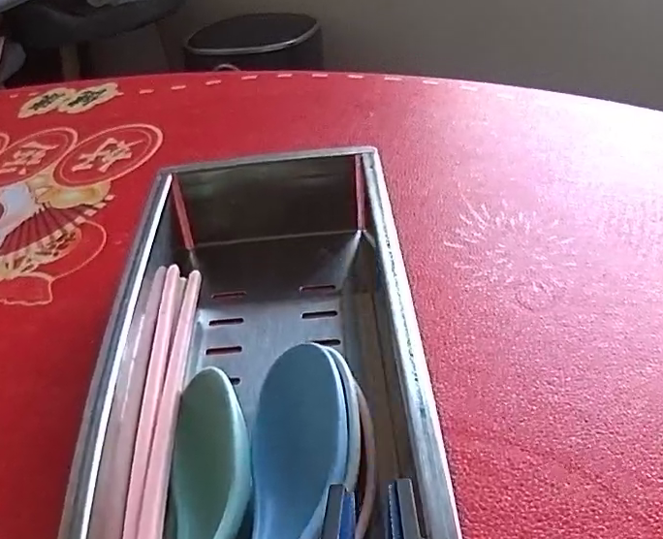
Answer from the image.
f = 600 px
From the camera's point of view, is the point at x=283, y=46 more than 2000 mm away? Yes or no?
no
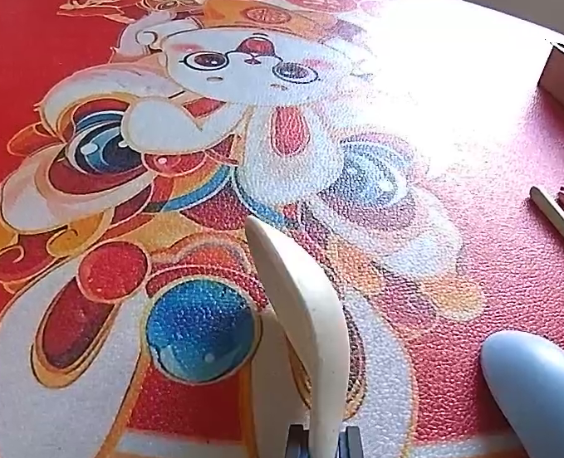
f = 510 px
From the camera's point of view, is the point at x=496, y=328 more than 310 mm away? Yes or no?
no
